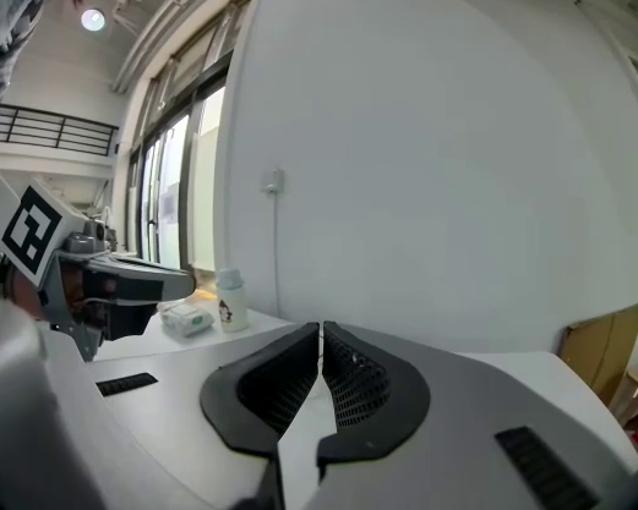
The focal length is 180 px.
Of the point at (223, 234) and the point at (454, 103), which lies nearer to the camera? point at (454, 103)
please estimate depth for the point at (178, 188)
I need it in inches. 62.6
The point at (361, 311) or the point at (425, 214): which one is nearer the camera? point at (425, 214)
